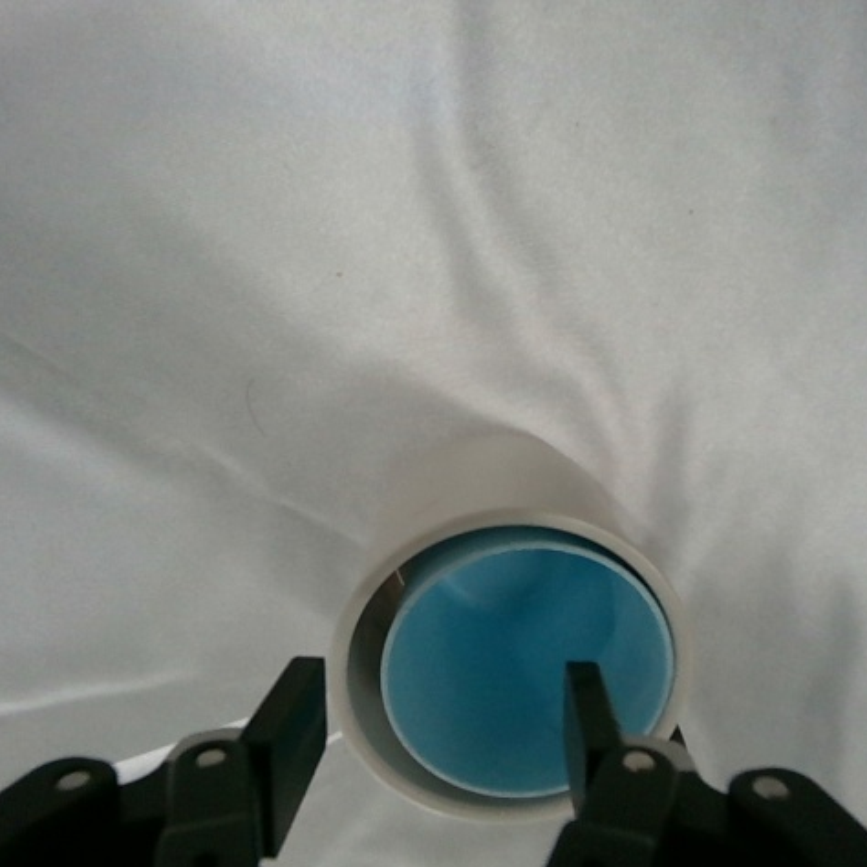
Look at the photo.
[request] Which is closest to the pincers, the blue cup seen at column 505, row 604 or the cloth seen at column 233, row 255?
[reply] the blue cup
